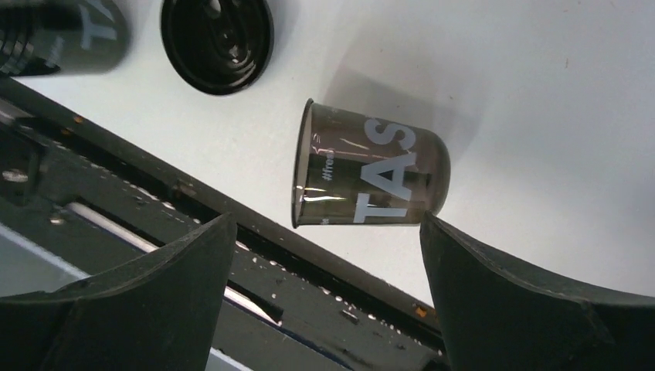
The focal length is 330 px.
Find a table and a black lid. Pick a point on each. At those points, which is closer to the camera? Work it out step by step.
Table: at (525, 69), depth ≈ 23.3 cm
Black lid: at (218, 40), depth ≈ 25.7 cm
Compare the depths: 23.3 < 25.7
Closer to the camera: table
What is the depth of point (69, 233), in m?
0.332
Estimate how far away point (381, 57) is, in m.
0.248
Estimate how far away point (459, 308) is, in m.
0.107
